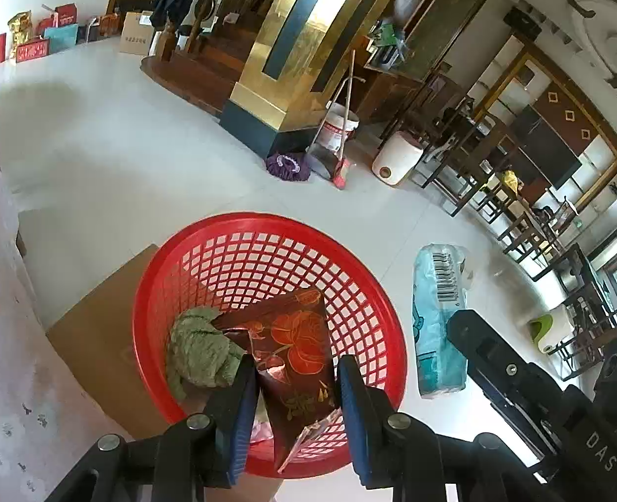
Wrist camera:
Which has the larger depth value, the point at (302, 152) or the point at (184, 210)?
the point at (302, 152)
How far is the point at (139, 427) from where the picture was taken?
0.24 m
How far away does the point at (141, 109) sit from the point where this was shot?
1.71 m
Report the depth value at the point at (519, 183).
3.83 m
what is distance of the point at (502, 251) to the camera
2.89 m
